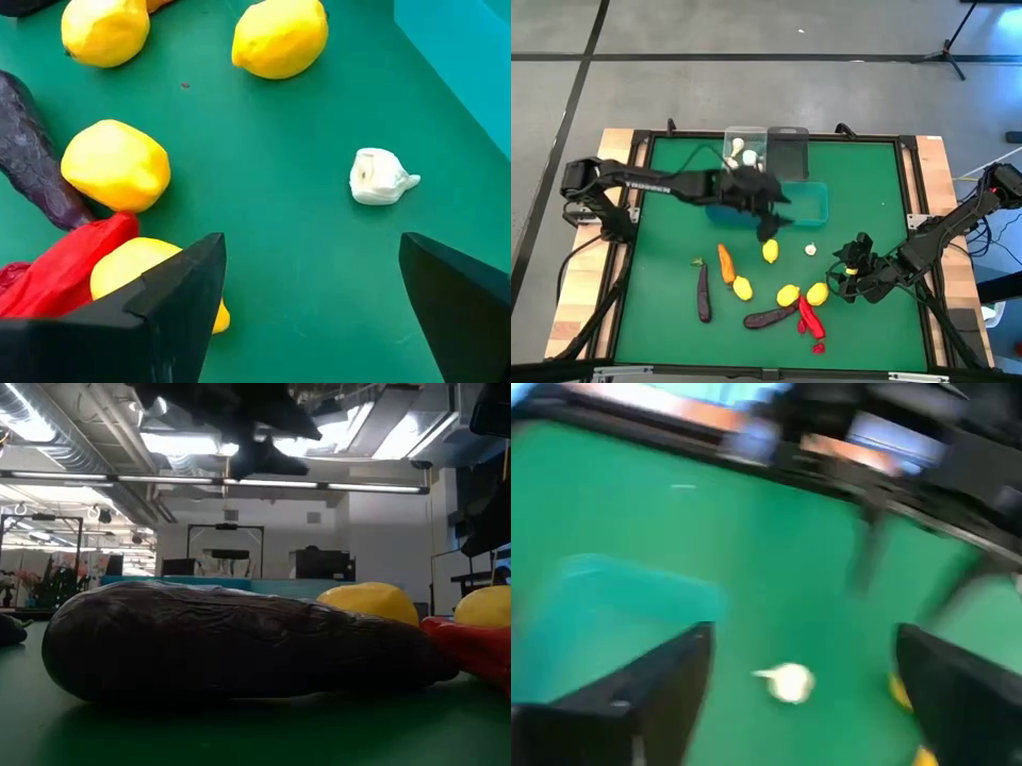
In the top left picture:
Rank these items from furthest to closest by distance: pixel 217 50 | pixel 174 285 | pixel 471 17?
1. pixel 217 50
2. pixel 471 17
3. pixel 174 285

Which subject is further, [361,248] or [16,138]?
[16,138]

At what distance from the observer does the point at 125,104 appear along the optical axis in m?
0.287

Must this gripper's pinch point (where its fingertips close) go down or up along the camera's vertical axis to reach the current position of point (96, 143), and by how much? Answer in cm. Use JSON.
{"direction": "up", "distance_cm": 4.6}

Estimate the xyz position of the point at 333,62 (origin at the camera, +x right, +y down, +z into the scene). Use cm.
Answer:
(6.2, -10.2, 26.9)

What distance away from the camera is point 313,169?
233mm

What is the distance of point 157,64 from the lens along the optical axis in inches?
11.85

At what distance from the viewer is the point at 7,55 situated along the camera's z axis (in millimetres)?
336

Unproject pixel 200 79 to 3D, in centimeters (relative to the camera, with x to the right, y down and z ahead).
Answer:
(-4.4, -9.1, 28.5)

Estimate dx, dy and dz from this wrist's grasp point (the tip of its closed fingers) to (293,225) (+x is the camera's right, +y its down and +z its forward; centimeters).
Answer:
(0.5, 0.3, 11.2)

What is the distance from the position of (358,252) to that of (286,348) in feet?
0.225

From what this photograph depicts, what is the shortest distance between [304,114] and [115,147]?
0.130 metres

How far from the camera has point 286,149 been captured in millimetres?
244

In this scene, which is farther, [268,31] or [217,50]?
[217,50]

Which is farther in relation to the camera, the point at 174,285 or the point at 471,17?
the point at 471,17

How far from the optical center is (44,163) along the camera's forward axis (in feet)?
0.769

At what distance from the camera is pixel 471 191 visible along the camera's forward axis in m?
0.208

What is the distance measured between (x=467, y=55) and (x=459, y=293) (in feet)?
0.625

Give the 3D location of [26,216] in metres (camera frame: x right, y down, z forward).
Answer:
(-0.163, 0.018, 0.258)

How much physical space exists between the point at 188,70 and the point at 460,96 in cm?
21.1

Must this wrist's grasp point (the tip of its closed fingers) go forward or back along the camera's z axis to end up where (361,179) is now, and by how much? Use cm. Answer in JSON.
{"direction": "forward", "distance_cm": 9.7}

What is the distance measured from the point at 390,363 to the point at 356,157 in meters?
0.117

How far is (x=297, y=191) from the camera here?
0.751 feet

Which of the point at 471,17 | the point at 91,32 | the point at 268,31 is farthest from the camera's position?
the point at 91,32

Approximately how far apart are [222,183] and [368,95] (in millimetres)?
125

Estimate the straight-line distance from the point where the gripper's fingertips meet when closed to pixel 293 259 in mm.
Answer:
105

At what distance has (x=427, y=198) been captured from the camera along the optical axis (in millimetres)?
211
